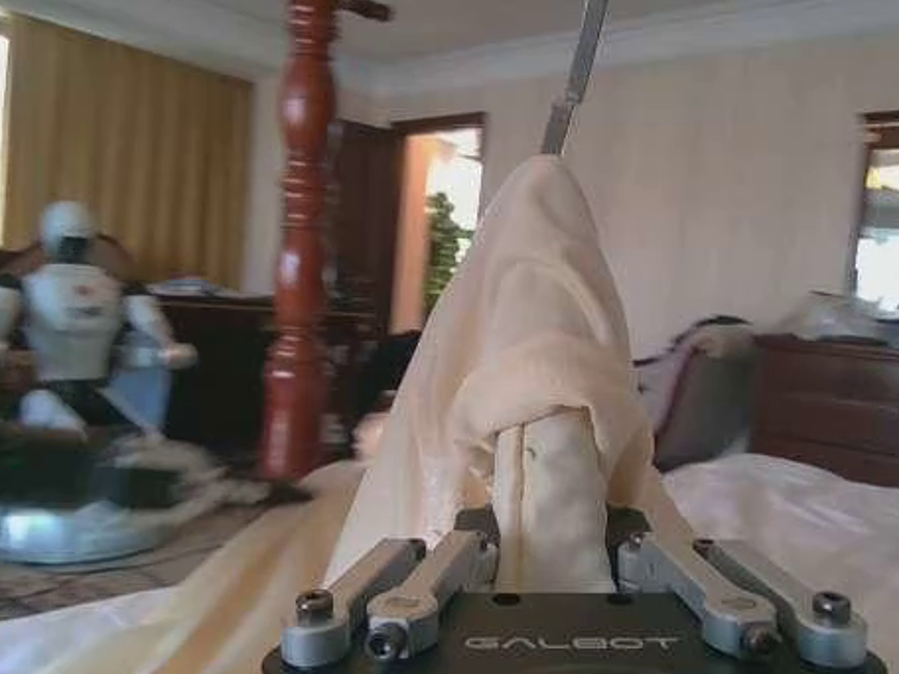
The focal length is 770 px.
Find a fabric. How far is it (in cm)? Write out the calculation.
Location: (125, 131)
Opposite edges: (7, 143), (247, 157)
Size in pixels = sqrt((247 - 7)^2 + (157 - 143)^2) = 240 px
Physical size ≈ 152.7 cm
Distance = focal length * physical size / size in pixels = 770 * 152.7 / 240 = 489.9 cm
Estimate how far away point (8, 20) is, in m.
4.364
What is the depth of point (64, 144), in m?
4.660
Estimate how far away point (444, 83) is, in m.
5.304
